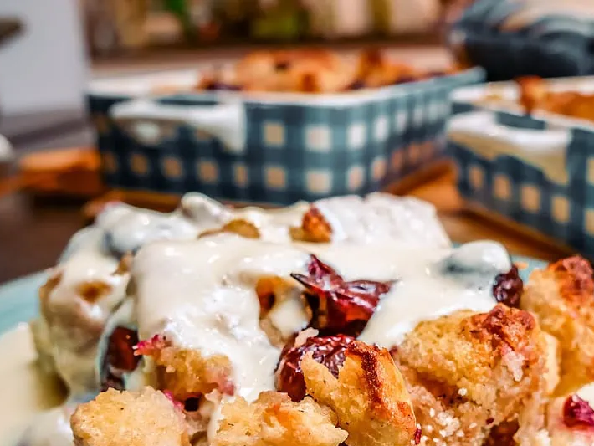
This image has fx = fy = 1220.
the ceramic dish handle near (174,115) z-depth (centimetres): 57.5
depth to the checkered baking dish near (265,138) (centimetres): 59.0
